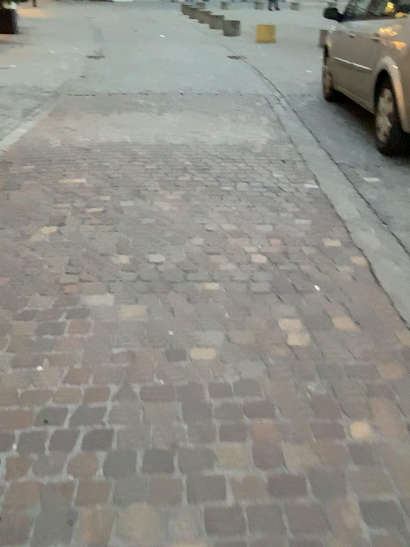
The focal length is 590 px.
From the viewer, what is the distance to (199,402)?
6.58 ft

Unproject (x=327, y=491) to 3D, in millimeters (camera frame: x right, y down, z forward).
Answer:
(342, 604, 1650)

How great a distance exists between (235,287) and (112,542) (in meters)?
1.46

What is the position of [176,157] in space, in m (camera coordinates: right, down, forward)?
(-0.23, -0.94, 4.80)

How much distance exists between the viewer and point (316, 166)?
4622 mm

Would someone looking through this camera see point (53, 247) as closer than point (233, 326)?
No

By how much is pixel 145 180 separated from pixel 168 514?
3010mm

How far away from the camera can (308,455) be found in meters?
1.78

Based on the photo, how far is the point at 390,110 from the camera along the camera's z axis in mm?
4783

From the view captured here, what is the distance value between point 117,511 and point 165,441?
291 mm

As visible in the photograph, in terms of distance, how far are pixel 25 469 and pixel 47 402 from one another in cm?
31

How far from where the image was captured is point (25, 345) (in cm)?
233

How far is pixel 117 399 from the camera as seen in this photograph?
2.02m

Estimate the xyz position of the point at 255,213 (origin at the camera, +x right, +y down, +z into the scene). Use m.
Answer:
(0.31, -0.37, 3.66)

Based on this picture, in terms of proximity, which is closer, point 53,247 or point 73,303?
point 73,303

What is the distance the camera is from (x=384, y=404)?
2.01 meters

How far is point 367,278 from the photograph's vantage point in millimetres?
2890

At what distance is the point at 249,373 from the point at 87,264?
1185 millimetres

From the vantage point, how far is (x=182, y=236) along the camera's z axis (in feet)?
10.9

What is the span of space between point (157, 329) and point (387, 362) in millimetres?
915
